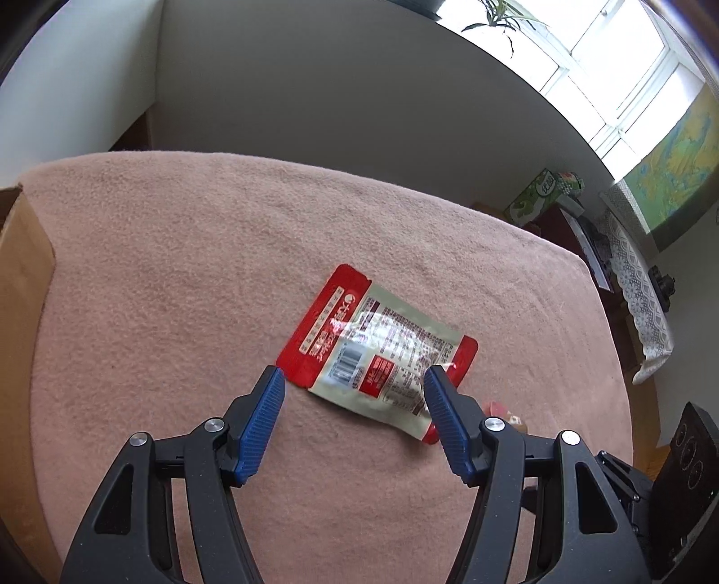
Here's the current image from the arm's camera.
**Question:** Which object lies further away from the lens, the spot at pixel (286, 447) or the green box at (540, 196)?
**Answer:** the green box at (540, 196)

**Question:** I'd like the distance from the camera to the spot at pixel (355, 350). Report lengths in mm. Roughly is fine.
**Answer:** 141 millimetres

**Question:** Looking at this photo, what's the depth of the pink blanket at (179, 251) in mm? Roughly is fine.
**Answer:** 137 millimetres

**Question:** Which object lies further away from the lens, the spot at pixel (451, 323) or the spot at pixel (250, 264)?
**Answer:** the spot at pixel (451, 323)

